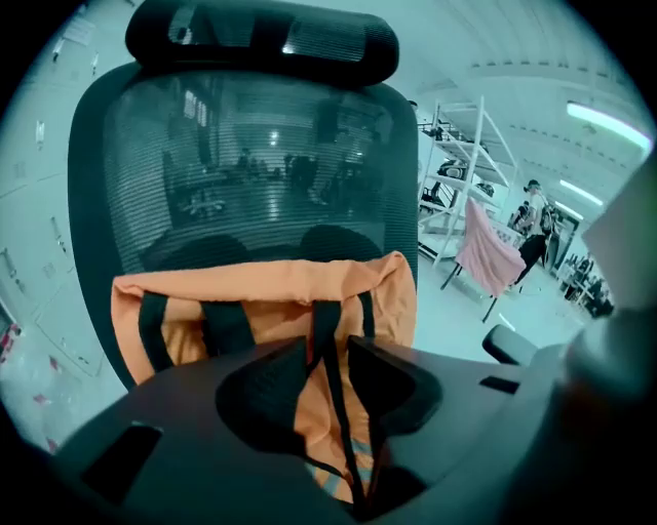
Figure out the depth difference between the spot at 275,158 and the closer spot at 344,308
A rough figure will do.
33 millimetres.
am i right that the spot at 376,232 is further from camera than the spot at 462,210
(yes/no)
No.
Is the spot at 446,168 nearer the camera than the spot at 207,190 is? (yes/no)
No.
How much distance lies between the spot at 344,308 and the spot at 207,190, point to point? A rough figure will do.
164 millimetres.
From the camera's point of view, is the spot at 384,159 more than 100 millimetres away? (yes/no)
Yes.
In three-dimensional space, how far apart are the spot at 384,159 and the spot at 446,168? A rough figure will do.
1951 millimetres.
